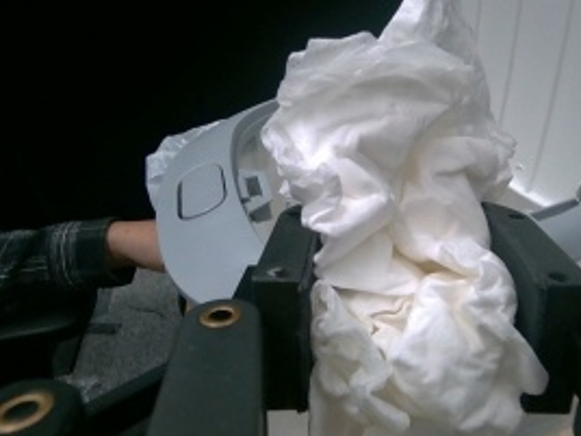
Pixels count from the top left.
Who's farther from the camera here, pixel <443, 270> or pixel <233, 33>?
pixel <233, 33>
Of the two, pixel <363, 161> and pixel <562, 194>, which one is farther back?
pixel <562, 194>
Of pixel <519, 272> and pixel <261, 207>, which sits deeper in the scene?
pixel <261, 207>
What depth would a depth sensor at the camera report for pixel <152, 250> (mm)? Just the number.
490
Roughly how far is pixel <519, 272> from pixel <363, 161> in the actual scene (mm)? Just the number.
34
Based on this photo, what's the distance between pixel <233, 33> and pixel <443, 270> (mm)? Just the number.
1139
